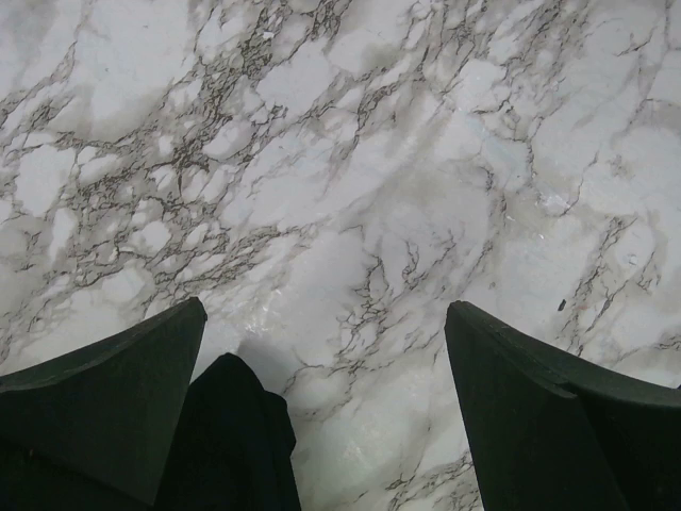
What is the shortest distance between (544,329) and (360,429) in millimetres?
154

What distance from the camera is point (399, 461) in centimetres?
30.6

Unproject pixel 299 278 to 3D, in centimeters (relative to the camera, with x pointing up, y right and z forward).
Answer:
(-1.3, -3.2, 30.8)

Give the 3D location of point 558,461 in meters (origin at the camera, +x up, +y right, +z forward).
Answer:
(-0.037, 0.039, 0.075)

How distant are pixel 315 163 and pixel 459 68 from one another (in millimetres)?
127

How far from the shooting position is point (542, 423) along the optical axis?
0.081 metres

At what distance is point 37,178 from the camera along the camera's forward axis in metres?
0.314

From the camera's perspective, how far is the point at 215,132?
0.310 metres

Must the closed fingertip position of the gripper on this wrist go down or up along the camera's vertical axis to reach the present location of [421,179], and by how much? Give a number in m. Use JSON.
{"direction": "up", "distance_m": 0.078}

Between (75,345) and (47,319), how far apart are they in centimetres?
2.9

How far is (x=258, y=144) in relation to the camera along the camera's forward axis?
1.015ft

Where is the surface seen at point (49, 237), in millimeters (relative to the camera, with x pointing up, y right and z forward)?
(17, -223, 313)

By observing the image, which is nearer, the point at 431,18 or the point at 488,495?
the point at 488,495

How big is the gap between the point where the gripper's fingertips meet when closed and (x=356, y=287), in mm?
159

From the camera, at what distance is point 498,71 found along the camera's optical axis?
304 millimetres

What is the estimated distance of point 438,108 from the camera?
305 millimetres

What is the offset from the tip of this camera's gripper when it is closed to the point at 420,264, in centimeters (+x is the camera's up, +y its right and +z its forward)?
(1.6, 6.3, 15.6)

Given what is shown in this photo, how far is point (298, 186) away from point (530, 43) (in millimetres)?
201

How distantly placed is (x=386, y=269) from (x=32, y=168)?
28.0 cm

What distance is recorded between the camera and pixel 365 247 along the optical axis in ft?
1.007

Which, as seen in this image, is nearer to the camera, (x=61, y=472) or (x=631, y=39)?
(x=61, y=472)

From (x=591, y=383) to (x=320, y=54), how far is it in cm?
29.8

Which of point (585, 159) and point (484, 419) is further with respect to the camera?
point (585, 159)

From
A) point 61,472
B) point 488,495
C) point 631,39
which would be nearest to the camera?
point 61,472

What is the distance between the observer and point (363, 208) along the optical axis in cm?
30.7

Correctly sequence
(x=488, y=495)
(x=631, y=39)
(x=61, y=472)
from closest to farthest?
(x=61, y=472)
(x=488, y=495)
(x=631, y=39)

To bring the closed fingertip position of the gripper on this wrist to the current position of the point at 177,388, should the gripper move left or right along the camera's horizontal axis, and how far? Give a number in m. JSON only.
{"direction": "left", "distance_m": 0.045}
